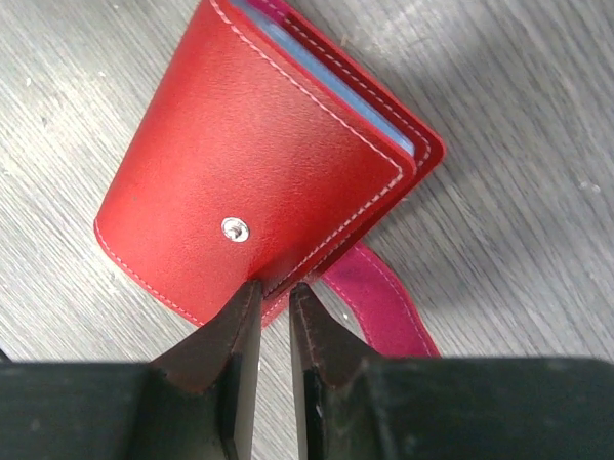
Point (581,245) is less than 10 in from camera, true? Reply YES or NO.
YES

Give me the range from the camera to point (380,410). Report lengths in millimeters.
34 mm or so.

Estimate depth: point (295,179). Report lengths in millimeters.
The camera is 116 mm from point (295,179).

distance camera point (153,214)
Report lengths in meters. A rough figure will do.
Roughly 0.14 m.

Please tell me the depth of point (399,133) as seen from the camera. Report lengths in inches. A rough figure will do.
Looks like 4 in.

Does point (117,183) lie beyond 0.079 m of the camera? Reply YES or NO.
YES

